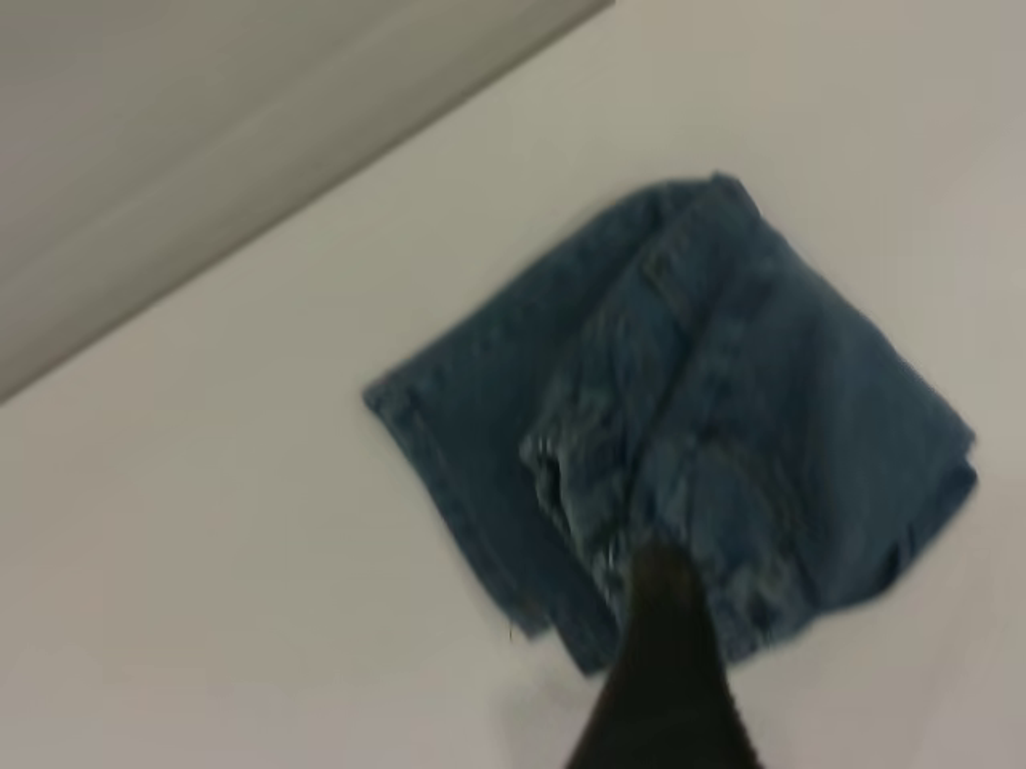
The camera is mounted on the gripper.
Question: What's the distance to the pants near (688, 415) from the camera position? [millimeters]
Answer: 564 mm

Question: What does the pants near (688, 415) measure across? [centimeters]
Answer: 27.0 cm

